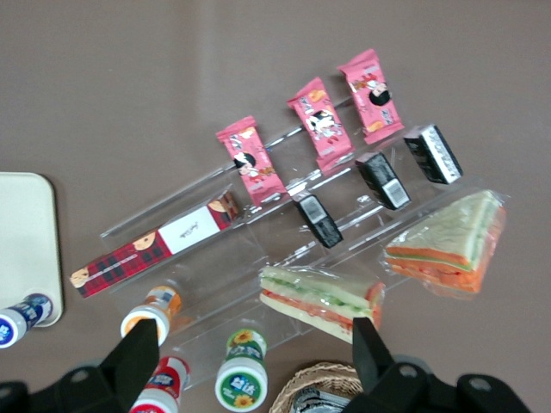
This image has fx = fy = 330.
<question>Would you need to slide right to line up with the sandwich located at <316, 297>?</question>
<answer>Yep.</answer>
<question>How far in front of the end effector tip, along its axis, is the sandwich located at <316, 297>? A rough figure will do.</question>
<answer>0.19 m.</answer>
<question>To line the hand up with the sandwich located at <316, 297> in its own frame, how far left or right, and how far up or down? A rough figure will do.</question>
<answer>Right: 0.05 m, down: 0.07 m.</answer>
